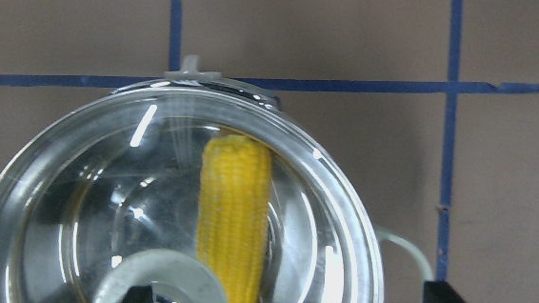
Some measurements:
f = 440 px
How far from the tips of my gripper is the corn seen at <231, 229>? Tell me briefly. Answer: The gap is 0.141 meters.
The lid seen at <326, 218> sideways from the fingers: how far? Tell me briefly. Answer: Around 0.035 meters to the right.
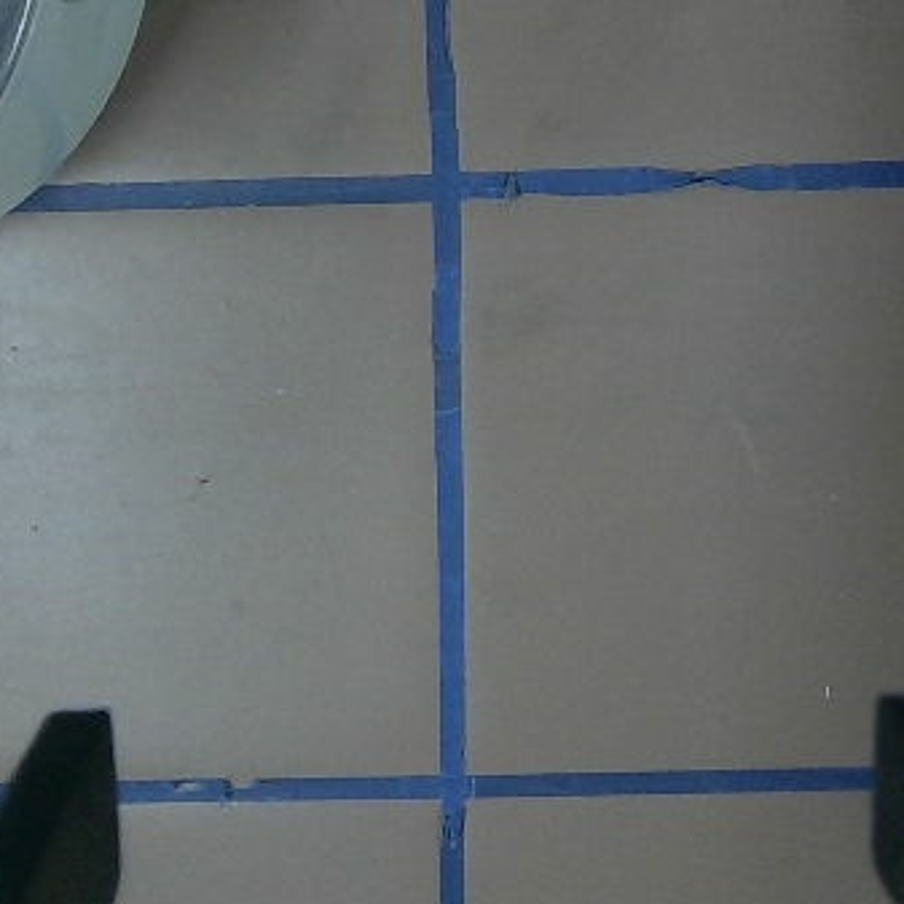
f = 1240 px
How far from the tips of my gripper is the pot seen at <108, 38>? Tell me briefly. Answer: The gap is 0.268 meters.
